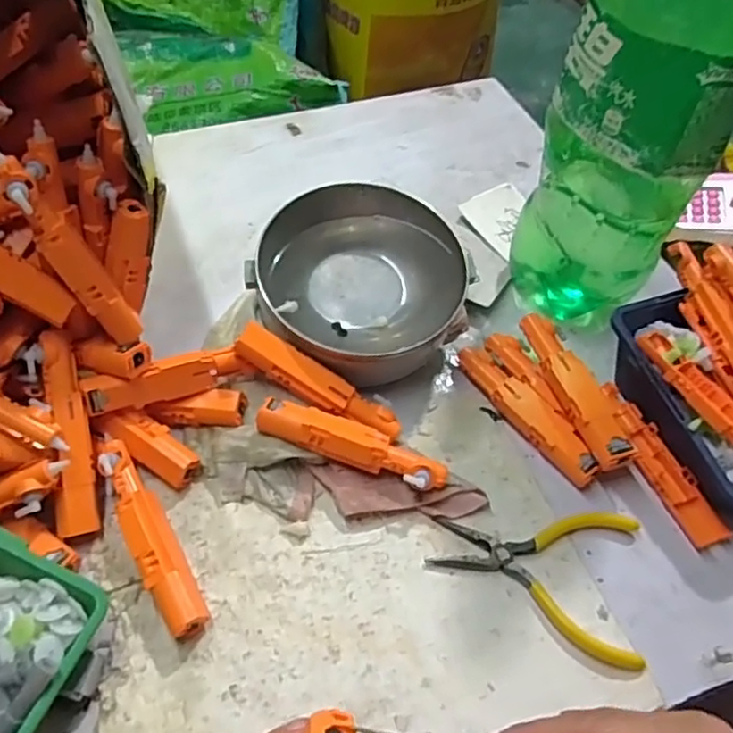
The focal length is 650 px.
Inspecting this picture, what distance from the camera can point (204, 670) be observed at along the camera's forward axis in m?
0.349

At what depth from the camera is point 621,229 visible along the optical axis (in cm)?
43.7

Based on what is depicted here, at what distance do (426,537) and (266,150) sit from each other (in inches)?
15.93

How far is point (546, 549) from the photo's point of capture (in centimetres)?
40.2

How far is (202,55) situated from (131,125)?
43.6 centimetres

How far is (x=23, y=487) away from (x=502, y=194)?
445 millimetres

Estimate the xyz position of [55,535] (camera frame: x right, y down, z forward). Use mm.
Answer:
(-178, 96, 373)

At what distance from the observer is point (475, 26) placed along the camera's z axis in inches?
42.74

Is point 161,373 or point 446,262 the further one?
point 446,262

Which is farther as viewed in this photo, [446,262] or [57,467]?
[446,262]

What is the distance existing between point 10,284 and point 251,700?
255 millimetres

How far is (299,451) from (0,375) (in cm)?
18.1

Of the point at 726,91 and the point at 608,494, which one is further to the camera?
the point at 608,494

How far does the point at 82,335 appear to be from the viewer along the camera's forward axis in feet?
1.284

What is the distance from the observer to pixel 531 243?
0.495 meters

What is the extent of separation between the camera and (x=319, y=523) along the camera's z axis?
403mm

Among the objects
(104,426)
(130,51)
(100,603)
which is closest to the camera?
(100,603)

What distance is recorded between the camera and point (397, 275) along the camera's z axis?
482 mm

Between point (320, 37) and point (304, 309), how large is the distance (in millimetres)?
793

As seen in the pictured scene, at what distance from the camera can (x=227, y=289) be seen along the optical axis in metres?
0.511

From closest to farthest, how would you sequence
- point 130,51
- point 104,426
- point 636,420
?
point 104,426 < point 636,420 < point 130,51

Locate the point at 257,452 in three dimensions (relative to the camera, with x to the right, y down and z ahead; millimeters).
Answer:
(-68, 53, 407)

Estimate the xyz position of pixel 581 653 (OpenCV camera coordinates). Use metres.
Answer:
(0.116, 0.154, 0.370)
